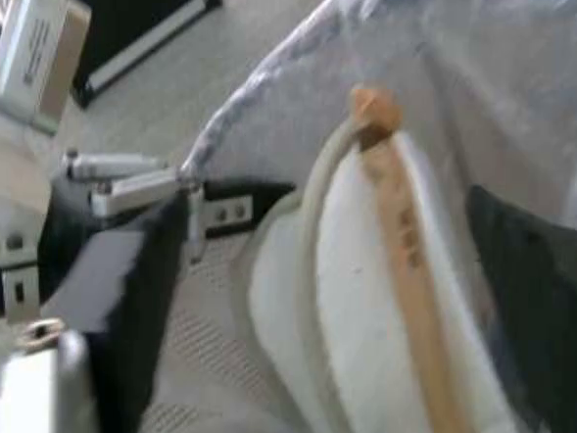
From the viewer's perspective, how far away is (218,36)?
50.11 inches

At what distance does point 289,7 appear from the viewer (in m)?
1.220

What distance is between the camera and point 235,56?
1.160 m

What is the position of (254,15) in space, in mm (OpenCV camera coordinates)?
(-92, -404, 1268)

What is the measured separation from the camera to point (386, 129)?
17.2 centimetres

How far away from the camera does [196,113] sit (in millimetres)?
1057

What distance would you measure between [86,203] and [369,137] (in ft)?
0.356

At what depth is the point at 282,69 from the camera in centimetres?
20.4

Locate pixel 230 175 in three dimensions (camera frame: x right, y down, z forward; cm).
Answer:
(-2.7, -1.4, 21.8)

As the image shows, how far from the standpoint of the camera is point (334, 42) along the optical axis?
0.648 ft

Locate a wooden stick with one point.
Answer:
(415, 302)

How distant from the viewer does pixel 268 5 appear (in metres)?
1.281

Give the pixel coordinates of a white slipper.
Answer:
(343, 330)
